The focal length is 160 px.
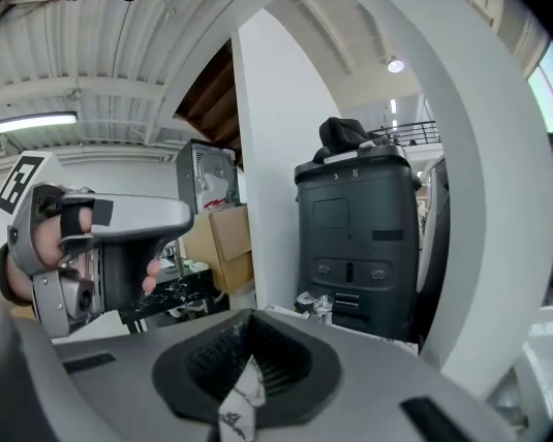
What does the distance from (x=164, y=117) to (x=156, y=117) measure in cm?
11.5

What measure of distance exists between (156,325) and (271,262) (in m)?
1.053

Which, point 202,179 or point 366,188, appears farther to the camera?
point 202,179

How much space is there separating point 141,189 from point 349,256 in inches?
133.76

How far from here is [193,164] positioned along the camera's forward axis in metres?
1.392

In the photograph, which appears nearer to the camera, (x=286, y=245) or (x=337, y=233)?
(x=337, y=233)

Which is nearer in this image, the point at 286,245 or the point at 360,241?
the point at 360,241

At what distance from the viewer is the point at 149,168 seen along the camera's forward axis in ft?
8.067

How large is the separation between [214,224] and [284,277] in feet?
1.758

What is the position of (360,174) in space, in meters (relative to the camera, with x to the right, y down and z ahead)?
(0.327, -0.185, 0.578)

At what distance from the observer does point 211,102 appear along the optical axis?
1681 millimetres

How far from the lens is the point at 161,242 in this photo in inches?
4.19

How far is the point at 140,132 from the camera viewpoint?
181.4 centimetres

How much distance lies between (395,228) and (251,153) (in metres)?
0.743

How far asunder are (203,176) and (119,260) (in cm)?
158.7

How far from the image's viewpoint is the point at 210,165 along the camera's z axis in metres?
1.529

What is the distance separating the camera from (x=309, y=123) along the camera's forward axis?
1414 mm

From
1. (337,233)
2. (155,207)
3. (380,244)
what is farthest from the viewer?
(337,233)

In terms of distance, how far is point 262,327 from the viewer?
0.294ft

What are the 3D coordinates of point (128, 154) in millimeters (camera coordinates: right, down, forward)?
(-2542, -1267, 1946)

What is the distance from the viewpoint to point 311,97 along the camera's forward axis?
1.596 metres

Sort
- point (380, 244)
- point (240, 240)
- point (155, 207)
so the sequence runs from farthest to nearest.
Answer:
point (240, 240) > point (380, 244) > point (155, 207)

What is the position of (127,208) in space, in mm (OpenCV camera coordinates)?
(-102, -12, 80)
